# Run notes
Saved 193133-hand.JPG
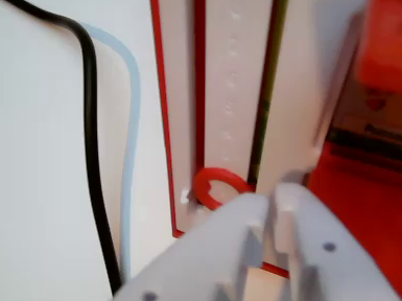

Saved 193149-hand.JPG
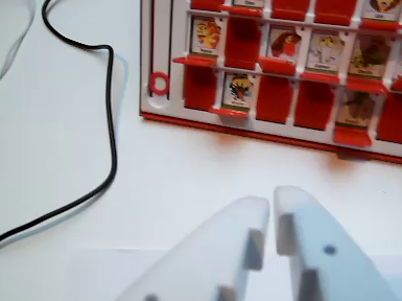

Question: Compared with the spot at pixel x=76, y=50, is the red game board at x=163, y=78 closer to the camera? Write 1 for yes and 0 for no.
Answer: 1

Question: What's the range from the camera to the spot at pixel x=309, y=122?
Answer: Approx. 28.2 centimetres

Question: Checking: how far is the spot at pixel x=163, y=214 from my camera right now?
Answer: Approx. 28.8 centimetres

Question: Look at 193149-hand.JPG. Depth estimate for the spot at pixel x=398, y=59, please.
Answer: Approx. 24.7 centimetres

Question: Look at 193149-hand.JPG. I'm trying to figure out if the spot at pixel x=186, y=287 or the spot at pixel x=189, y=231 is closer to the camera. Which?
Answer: The spot at pixel x=186, y=287

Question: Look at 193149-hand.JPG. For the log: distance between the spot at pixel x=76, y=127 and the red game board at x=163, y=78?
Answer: Approx. 9.7 centimetres

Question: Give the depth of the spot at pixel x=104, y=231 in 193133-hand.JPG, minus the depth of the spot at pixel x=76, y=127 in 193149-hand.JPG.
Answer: -20.7 centimetres

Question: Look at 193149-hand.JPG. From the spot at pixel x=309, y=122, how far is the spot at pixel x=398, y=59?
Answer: Approx. 7.6 centimetres

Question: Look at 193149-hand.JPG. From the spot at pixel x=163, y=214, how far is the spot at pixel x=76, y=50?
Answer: Approx. 20.9 centimetres

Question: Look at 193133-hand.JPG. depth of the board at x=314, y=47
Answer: Approx. 6.9 centimetres

